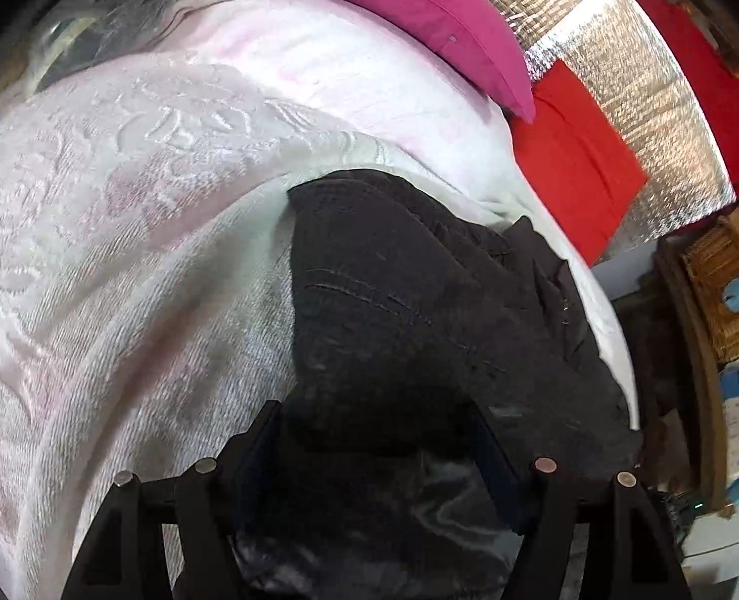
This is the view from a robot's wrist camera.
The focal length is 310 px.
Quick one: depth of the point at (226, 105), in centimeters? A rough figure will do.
approximately 20 centimeters
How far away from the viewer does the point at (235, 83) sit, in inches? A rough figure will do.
approximately 8 inches
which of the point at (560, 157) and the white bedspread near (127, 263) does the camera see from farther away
the point at (560, 157)
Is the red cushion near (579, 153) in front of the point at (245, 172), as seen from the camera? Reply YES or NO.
NO
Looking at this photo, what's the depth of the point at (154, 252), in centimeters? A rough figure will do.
approximately 14 centimeters
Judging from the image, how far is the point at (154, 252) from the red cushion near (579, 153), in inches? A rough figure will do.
approximately 26 inches
